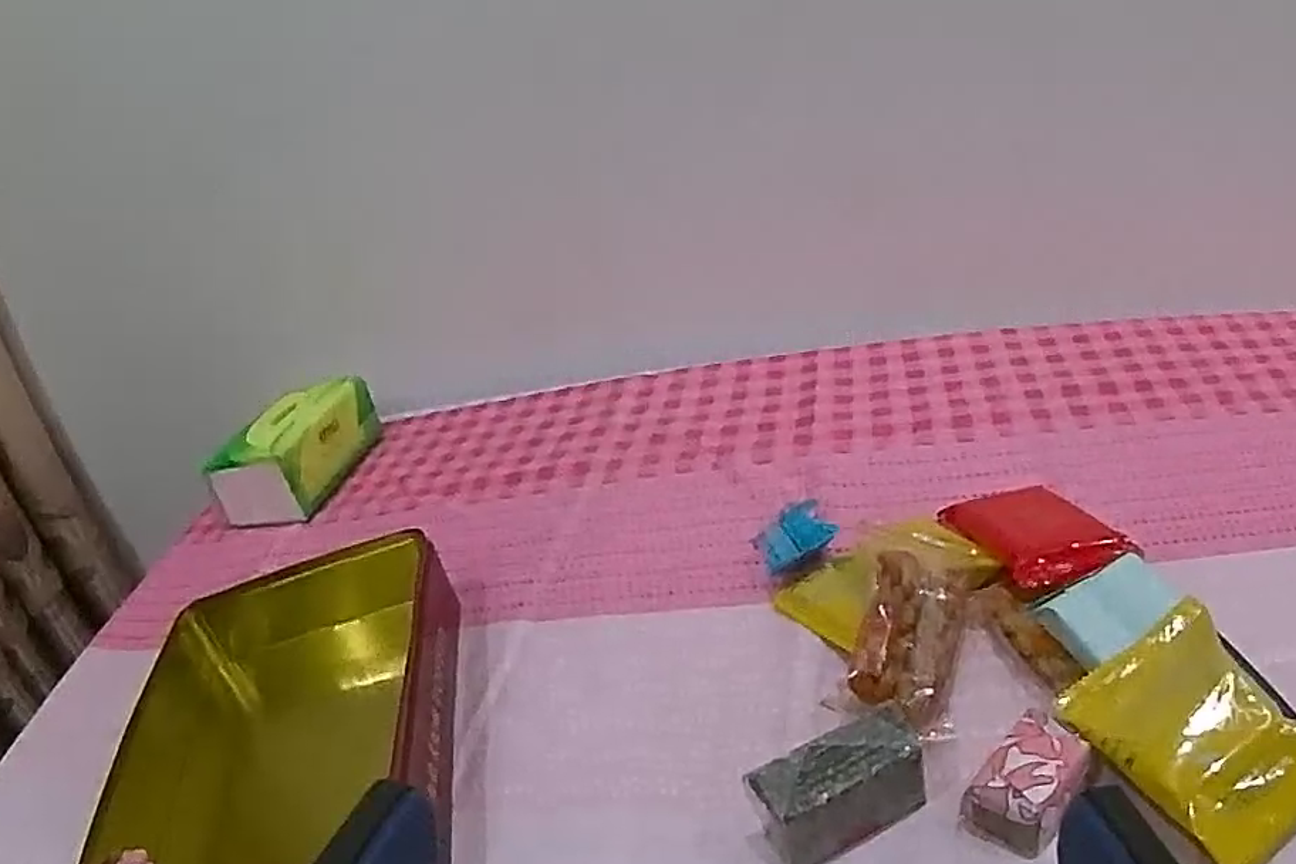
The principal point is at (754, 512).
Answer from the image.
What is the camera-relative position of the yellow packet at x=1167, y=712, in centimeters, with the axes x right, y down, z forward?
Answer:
[15.3, 6.3, 28.5]
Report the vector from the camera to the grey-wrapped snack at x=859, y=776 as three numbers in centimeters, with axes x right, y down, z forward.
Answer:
[4.0, 8.3, 29.6]
